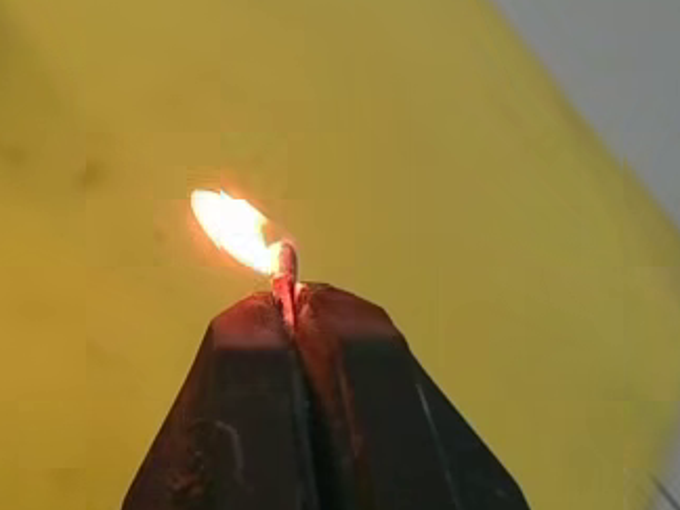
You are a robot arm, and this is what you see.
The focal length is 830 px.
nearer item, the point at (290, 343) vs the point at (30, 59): The point at (290, 343)
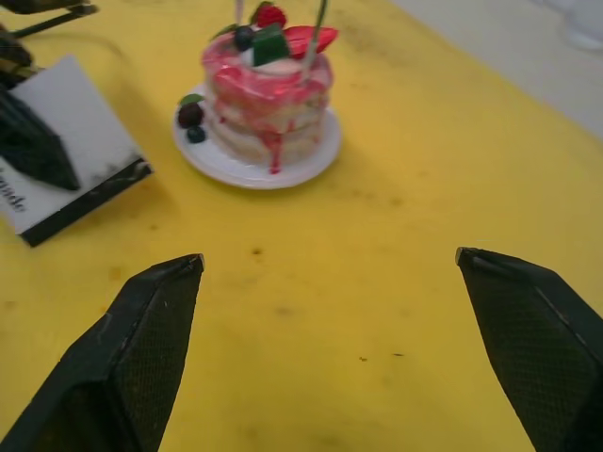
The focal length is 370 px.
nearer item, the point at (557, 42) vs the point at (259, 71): The point at (259, 71)
